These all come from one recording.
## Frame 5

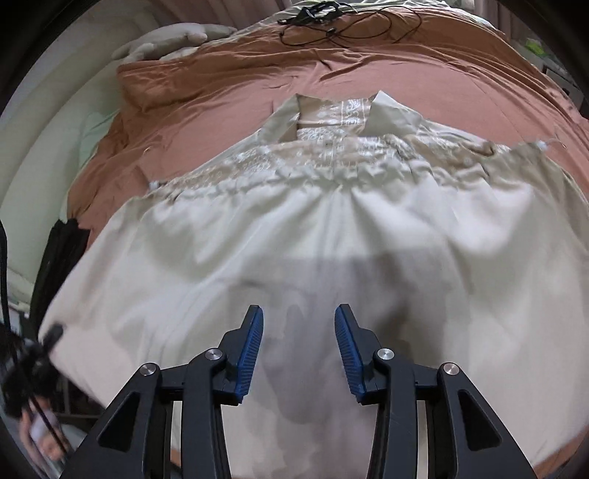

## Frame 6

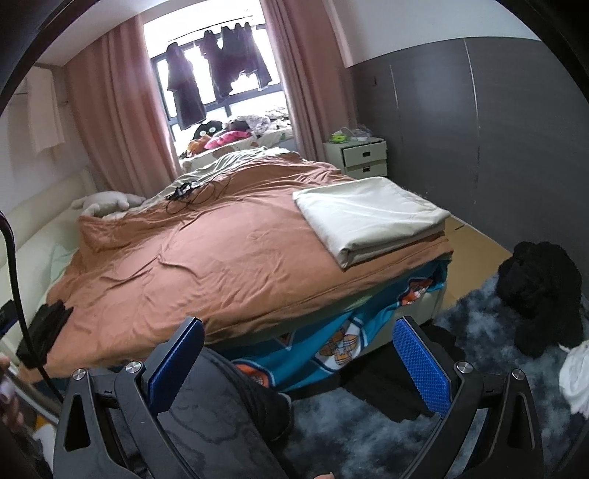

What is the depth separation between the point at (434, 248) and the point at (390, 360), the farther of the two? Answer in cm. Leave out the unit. 11.3
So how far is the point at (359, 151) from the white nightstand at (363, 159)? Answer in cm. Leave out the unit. 7.1
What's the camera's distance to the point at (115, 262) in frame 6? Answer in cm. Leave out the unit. 84.2
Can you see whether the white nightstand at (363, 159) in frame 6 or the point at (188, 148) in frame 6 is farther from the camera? point at (188, 148) in frame 6
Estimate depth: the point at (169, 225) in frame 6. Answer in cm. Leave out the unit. 101.5
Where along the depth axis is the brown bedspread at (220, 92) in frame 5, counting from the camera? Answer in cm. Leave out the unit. 45.2
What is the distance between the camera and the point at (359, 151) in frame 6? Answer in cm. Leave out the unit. 163.6
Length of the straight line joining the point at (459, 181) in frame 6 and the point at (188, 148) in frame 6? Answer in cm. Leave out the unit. 245.4
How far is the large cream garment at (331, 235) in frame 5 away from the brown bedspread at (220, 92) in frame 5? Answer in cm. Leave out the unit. 53.3
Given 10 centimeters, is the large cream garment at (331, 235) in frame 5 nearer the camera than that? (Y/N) N
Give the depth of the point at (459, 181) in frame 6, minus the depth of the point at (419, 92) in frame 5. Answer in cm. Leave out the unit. 86.6
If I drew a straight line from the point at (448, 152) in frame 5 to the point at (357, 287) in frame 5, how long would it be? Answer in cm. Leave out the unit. 18.3
